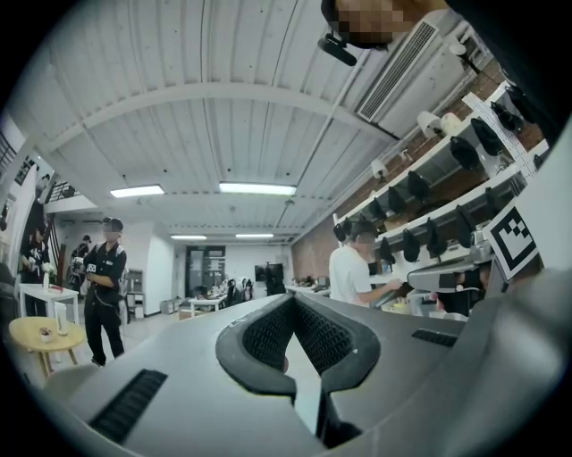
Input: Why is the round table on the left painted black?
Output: It isn't black; it's a yellowish wood colour.
Input: Given 7m, is the surface at [242, 228] nearer the camera than that?
Output: yes
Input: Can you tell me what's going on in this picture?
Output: A fisheye view past a gripper's dark textured jaws shows a bright room with several people, tables on the left, and shelves of dark caps or similar items along the right wall.
Input: Does the surface at [380, 171] or the surface at [194, 177] sit farther from the camera?
Output: the surface at [194, 177]
Input: Which is the far one, the surface at [306, 235] or the surface at [208, 177]?
Output: the surface at [306, 235]
Input: Between the white ribbed ceiling seen at [224, 117] and the surface at [306, 208], which is nearer the lens?
Output: the white ribbed ceiling seen at [224, 117]
